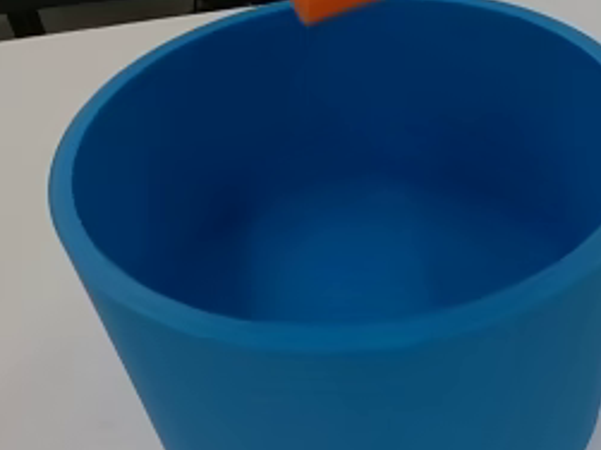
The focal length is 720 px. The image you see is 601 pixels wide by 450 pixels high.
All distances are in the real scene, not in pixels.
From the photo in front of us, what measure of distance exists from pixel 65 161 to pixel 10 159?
0.22 metres

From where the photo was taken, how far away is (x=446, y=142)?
0.28 metres

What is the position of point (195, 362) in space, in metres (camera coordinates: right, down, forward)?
(-0.024, 0.031, 0.164)

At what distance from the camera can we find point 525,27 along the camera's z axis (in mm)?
232

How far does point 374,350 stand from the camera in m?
0.15

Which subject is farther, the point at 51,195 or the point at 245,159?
the point at 245,159

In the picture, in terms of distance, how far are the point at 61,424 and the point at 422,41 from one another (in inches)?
7.57

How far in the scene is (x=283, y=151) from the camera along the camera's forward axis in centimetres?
29.4

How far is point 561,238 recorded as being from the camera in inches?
9.95

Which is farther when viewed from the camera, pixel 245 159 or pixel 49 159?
pixel 49 159

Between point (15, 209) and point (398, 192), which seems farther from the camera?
point (15, 209)

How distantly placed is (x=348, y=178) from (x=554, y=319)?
0.15 m

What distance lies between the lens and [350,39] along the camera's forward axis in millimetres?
268

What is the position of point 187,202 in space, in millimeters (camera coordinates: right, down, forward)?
(-42, -9, 275)

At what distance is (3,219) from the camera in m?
0.37

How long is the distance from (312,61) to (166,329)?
14.4 cm

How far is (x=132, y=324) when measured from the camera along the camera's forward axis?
0.17 metres

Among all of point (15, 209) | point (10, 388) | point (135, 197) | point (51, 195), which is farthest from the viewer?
point (15, 209)

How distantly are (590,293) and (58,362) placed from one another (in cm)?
21.3

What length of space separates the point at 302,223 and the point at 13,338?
12.9 centimetres

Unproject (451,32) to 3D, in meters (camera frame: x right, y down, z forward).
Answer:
(0.052, -0.067, 0.253)

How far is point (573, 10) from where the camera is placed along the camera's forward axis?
0.45 metres

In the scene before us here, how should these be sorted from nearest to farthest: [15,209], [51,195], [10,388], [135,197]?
[51,195]
[135,197]
[10,388]
[15,209]
